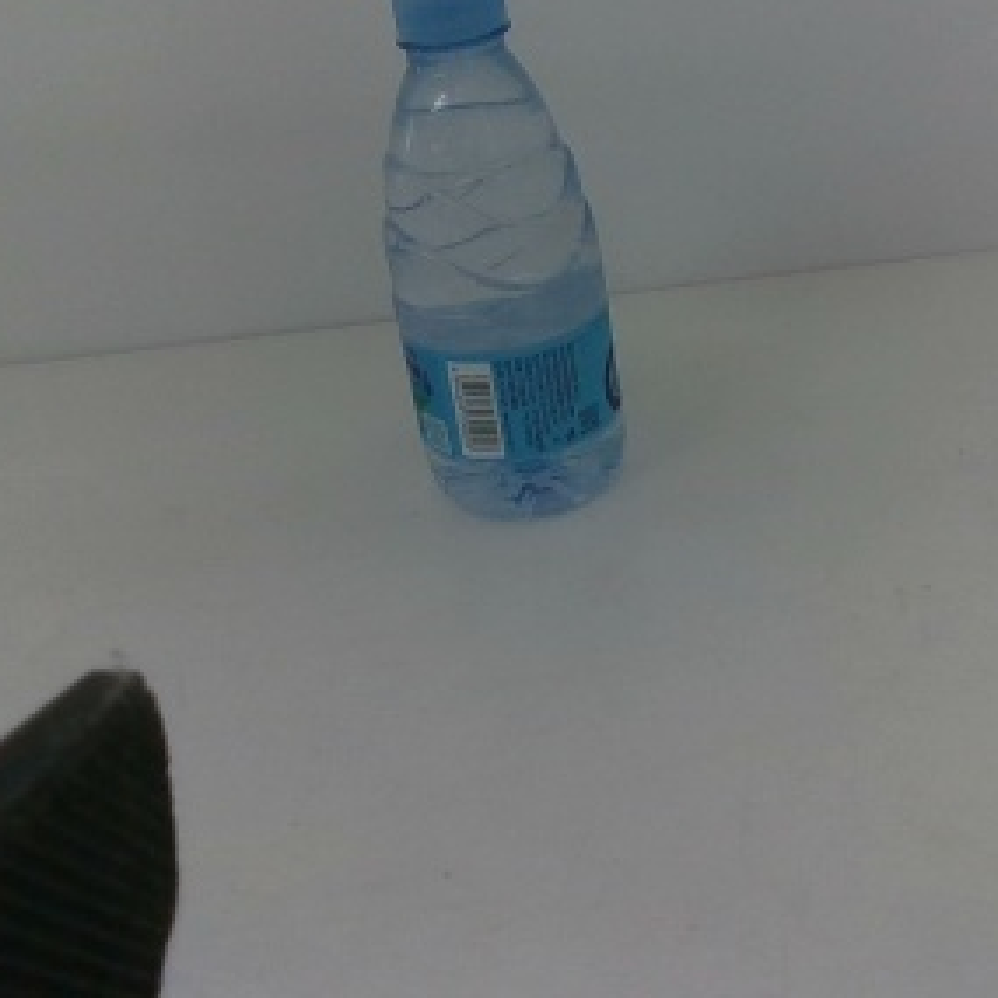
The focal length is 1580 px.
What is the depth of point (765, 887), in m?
0.343
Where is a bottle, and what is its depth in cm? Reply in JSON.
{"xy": [491, 232], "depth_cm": 45.1}
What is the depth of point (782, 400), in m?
0.545
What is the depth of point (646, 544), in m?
0.474
